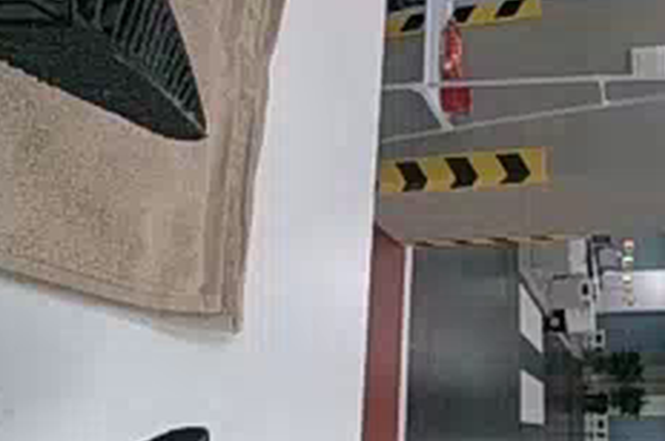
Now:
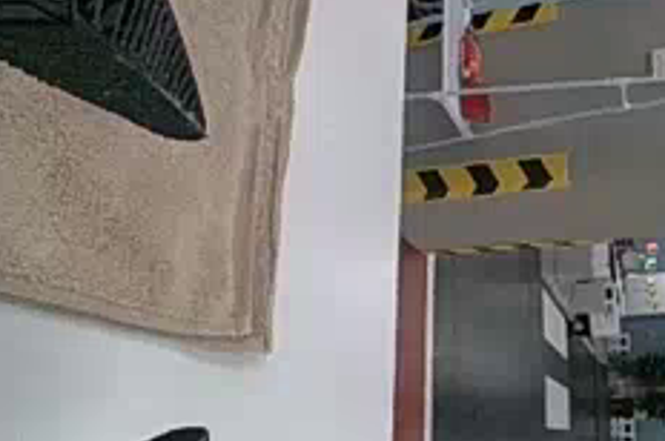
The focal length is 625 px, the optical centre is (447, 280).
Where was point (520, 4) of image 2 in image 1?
out of view
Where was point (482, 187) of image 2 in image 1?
[461, 180]
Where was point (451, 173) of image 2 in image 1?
[430, 164]
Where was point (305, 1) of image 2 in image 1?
out of view
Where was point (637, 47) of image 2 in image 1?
[618, 45]
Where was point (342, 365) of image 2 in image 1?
[312, 347]
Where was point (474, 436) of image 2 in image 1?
[448, 430]
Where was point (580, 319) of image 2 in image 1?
[556, 314]
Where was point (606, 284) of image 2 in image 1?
[582, 281]
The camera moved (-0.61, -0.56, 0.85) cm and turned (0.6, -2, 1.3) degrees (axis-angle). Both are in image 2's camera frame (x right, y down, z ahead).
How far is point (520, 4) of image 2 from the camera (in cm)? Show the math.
Match in image 1: out of view, so can't triangulate
Depth ≈ 234.8 cm
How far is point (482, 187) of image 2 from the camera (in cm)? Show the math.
Match in image 1: (461, 180)
Lens distortion: small
Corrected for the turn = (461, 180) rotated by (-0.6, 2, -1.3) degrees = (481, 186)
Disparity in x = 481 - 482 = -1 px, too small to triangulate
Depth ≈ 225.0 cm
